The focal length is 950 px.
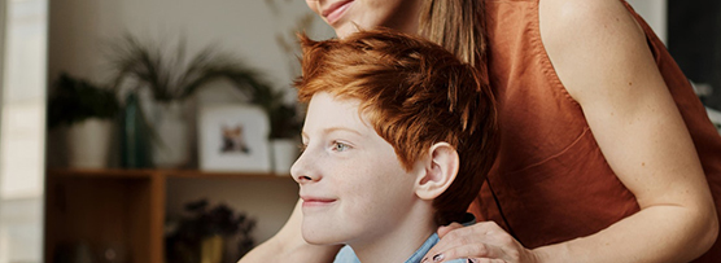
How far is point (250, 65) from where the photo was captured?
4540 millimetres

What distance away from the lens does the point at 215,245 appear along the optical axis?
4.15m

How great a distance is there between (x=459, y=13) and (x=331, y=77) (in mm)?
220

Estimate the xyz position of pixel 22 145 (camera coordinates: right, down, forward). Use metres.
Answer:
(-1.22, 0.05, 3.36)

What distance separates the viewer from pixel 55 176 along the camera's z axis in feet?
12.5

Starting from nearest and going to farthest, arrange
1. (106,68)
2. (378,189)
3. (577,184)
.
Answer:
1. (378,189)
2. (577,184)
3. (106,68)

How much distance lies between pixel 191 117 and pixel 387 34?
11.4 feet

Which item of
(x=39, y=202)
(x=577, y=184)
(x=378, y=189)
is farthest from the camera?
(x=39, y=202)

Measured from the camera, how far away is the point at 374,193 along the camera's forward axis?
35.1 inches

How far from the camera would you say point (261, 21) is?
456cm

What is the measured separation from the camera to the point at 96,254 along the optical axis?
13.0 ft

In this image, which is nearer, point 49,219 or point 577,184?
point 577,184

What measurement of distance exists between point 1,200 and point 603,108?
2.78 meters

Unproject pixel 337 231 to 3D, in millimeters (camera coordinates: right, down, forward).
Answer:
(-22, 94, 890)

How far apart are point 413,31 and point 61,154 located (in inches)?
120

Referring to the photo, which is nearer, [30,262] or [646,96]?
[646,96]

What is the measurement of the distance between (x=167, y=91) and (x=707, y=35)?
2.91 metres

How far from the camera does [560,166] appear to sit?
107cm

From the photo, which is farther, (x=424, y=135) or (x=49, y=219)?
(x=49, y=219)

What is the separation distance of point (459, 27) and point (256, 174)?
3188 mm

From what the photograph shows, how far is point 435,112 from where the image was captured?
922 mm

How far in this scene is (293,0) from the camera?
183 inches

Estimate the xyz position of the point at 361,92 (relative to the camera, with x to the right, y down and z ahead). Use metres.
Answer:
(0.00, -0.04, 0.91)
